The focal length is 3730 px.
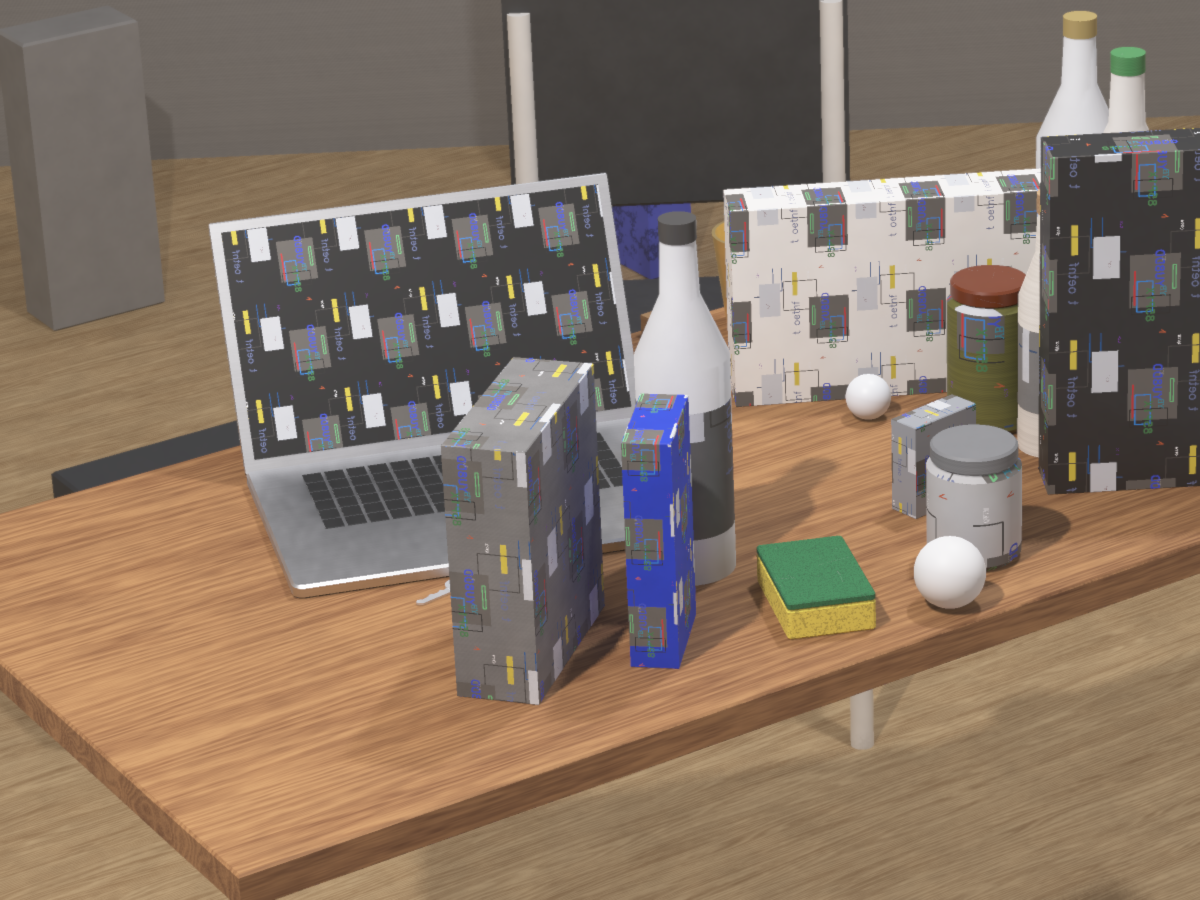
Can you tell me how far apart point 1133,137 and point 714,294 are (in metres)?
1.631

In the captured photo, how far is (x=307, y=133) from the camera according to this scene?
21.420ft

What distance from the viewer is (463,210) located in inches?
128.21

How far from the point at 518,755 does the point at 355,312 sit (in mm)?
608

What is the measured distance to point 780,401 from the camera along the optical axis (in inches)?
130.61

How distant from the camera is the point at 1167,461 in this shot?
311.6 cm

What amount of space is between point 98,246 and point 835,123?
164.4 cm

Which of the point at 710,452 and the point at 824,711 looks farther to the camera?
the point at 824,711

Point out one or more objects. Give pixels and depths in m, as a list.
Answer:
- ball (949, 572): 2.908 m
- jar (985, 342): 3.195 m

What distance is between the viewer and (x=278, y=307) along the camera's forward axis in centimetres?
321.9

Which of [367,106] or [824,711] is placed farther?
[367,106]

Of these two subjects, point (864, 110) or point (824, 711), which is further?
point (864, 110)

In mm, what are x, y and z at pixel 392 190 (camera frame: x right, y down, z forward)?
(-353, -442, 6355)

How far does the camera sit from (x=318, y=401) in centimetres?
322.1

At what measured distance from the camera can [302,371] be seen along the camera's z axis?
126.76 inches

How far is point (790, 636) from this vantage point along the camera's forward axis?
9.519ft

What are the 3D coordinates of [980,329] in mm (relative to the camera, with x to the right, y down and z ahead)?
(325, -103, 3191)

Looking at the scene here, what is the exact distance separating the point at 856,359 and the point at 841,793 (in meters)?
1.213
